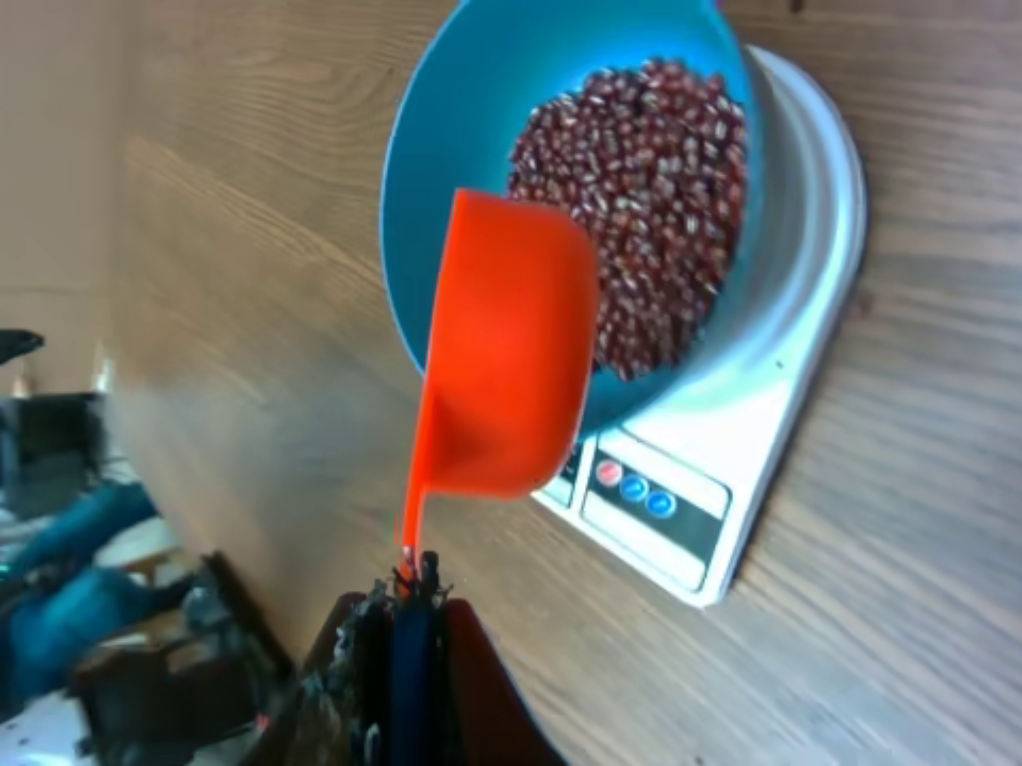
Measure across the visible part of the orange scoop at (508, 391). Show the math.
Real span ≈ 3.0 cm
Endpoints: (425, 380), (581, 402)
Span in pixels = √((581 - 425)² + (402 - 380)²) = 158 px
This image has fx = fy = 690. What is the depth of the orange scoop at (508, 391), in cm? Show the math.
Depth = focal length · real span / span in pixels = 690 · 3.0 / 158 = 13.1 cm
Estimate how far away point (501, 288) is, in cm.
12.4
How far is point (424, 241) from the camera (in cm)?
30.8
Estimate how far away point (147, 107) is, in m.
0.812
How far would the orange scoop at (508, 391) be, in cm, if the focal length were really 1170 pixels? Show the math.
Depth = focal length · real span / span in pixels = 1170 · 3.0 / 158 = 22.2 cm
